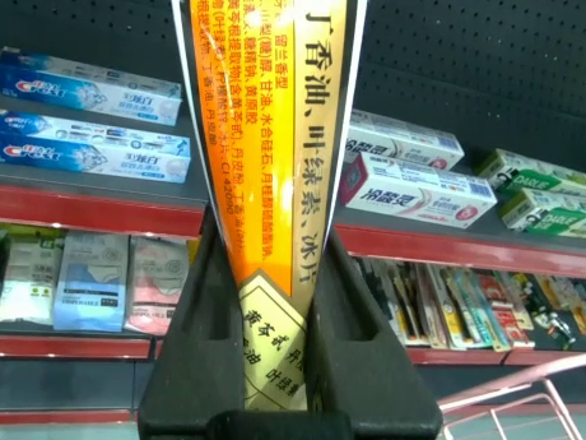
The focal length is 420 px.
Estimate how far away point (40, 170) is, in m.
0.424
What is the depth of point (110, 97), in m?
0.483
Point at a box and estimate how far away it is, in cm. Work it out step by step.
Pixel: (37, 77)
Endpoints: (82, 109), (91, 65)
Size in the image = sqrt((91 - 82)**2 + (109 - 65)**2) = 45 px
True size ~ 5.0 cm
Depth = focal length * true size / size in the image = 420 * 5.0 / 45 = 46.7 cm
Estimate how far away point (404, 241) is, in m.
0.539
